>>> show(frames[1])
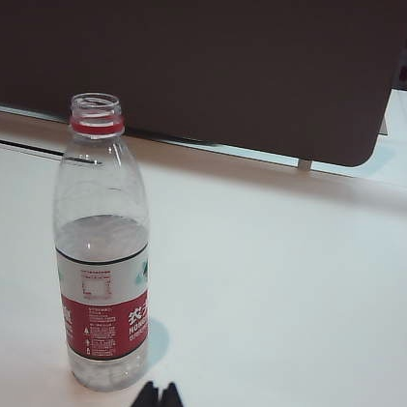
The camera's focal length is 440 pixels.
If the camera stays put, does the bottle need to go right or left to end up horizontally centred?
right
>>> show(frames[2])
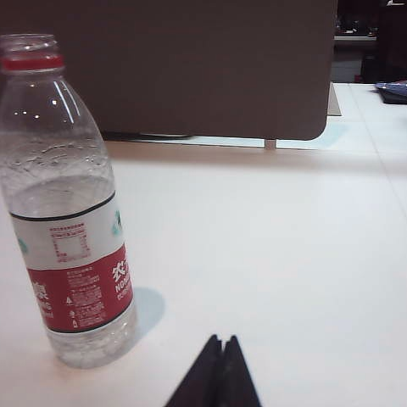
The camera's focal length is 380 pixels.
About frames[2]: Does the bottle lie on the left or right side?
left
